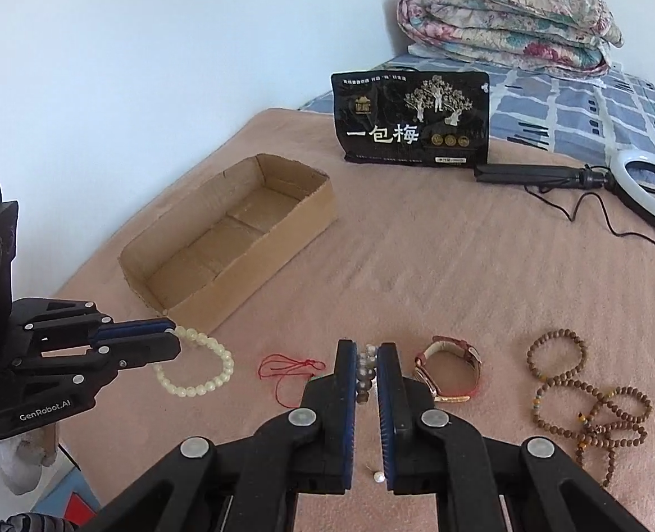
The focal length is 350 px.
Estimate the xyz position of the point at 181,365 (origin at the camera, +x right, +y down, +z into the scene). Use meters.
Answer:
(-0.162, 0.108, 0.345)

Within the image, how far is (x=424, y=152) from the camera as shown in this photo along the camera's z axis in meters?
0.49

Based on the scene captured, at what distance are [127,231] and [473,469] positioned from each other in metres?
0.64

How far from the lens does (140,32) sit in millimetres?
458

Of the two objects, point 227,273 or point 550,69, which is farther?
point 550,69

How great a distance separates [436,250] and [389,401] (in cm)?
31.9

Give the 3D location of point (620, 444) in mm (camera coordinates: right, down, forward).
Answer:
(232, 150, 176)

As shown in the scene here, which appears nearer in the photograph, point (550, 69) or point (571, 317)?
point (571, 317)

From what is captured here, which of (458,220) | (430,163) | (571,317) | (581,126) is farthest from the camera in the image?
(581,126)

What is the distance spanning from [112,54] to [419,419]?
0.68 m

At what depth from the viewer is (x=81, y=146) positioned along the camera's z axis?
0.47 meters

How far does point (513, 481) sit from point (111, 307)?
1.693ft

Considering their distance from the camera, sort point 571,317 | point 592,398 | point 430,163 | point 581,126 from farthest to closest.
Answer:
1. point 581,126
2. point 430,163
3. point 571,317
4. point 592,398

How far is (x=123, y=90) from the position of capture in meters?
0.49

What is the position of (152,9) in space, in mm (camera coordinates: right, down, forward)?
(-341, -467, 449)

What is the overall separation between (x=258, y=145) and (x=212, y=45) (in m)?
0.25

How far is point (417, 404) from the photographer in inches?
3.45

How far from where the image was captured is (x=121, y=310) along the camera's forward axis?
423 millimetres

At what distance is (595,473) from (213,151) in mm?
817

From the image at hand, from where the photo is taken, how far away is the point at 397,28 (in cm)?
104.5

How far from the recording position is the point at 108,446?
28.6cm

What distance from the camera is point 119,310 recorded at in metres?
0.42
